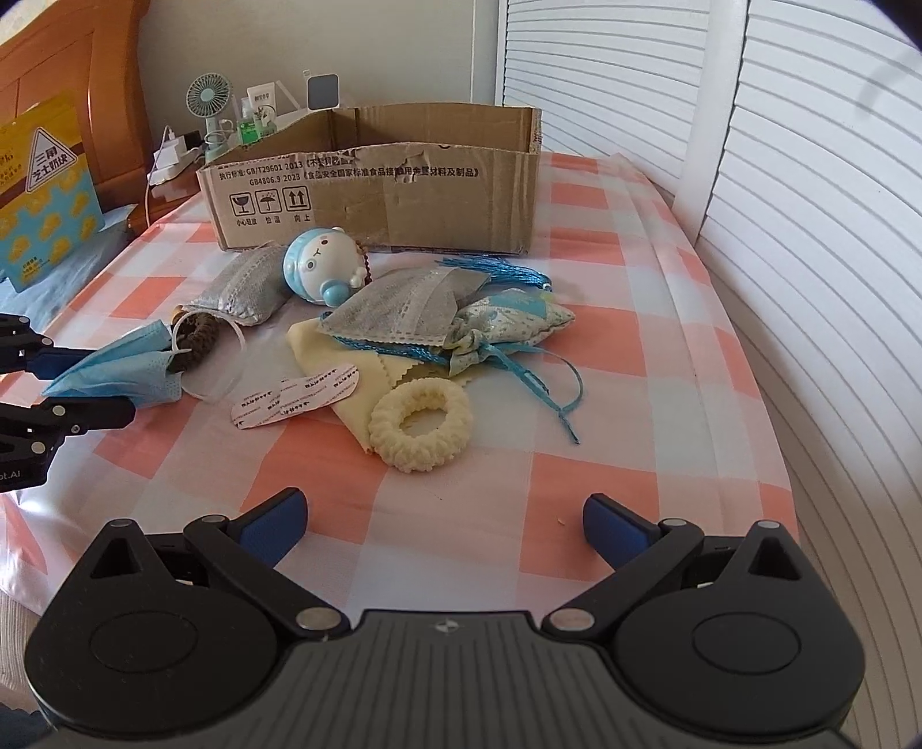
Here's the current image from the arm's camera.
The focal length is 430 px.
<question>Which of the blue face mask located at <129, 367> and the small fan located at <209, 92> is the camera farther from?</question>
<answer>The small fan.</answer>
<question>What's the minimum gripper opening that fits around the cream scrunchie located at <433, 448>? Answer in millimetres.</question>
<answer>45 millimetres.</answer>
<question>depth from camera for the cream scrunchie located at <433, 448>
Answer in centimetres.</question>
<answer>16.6 centimetres.</answer>
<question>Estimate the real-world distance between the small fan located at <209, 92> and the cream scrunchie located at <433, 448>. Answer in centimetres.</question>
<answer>92.9 centimetres.</answer>
